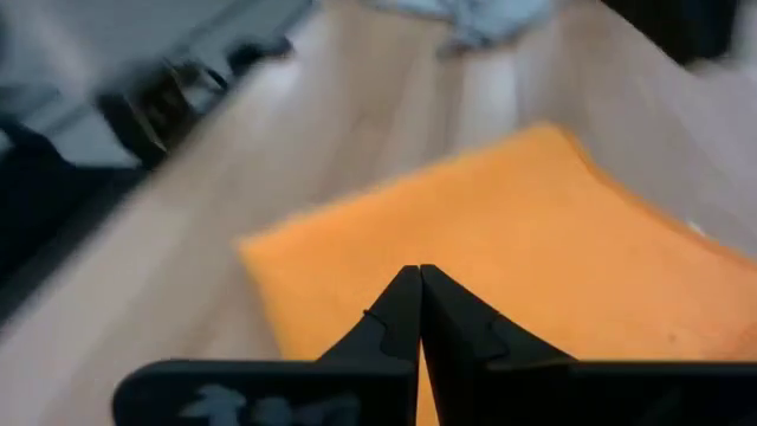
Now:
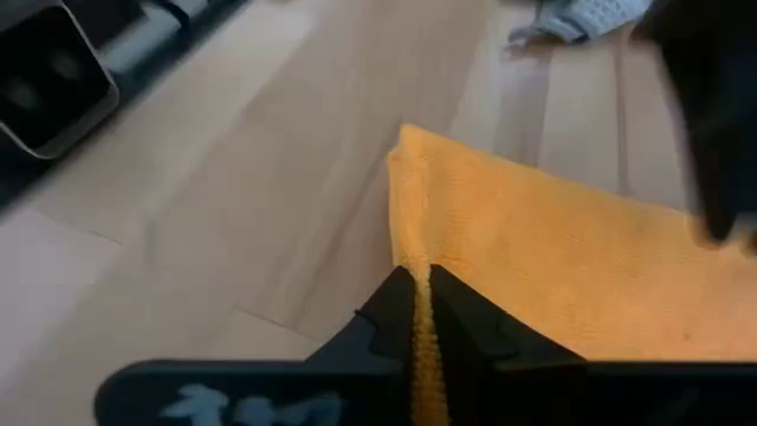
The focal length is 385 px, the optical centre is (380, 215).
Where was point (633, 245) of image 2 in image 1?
[524, 140]
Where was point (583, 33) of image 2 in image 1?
[485, 39]
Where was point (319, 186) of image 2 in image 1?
[321, 144]
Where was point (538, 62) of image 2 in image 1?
[454, 63]
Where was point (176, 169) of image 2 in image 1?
[234, 149]
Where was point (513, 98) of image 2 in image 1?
[440, 83]
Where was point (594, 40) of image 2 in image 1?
[495, 43]
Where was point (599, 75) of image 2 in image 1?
[499, 61]
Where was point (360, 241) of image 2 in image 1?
[349, 164]
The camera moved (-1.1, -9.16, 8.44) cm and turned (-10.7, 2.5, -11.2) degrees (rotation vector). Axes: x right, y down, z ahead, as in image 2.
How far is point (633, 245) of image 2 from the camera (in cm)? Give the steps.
Match in image 1: (524, 140)
Lens distortion: small
Corrected for the turn = (524, 140) rotated by (10.7, -2.5, 11.2) degrees = (531, 94)
Shift in y = 94 - 245 = -151 px
Pixels from centre = 94 - 215 = -121 px
Depth = (focal length * move down - pixels from centre * move ahead) / shift = (385 * (-9.16) - (-121) * 8.44) / (-151) = (-3526.6 - (-1021.24)) / (-151) = -2505.36 / (-151) = 16.6 cm
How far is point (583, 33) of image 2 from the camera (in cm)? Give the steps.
Match in image 1: (485, 39)
Lens distortion: small
Corrected for the turn = (485, 39) rotated by (10.7, -2.5, 11.2) degrees = (520, -28)
Shift in x = 520 - 583 = -63 px
Pixels from centre = 520 - 380 = 140 px
Depth = (focal length * move right - pixels from centre * move ahead) / shift = (385 * (-1.1) - 140 * 8.44) / (-63) = (-423.5 - 1181.6) / (-63) = -1605.1 / (-63) = 25.5 cm
